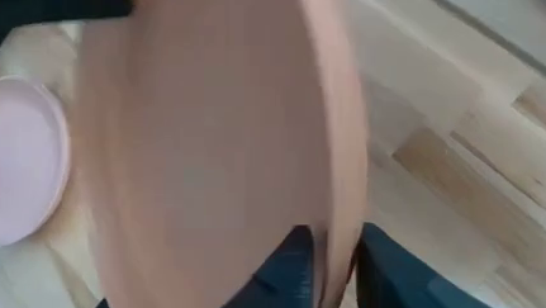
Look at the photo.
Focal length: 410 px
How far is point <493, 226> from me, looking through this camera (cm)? 30.8 cm
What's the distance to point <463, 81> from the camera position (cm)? 33.0 cm
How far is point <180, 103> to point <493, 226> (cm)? 25.7 cm
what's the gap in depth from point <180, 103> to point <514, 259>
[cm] 11.3 cm
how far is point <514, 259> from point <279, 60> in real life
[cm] 26.9 cm
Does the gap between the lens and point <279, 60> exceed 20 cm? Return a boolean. false
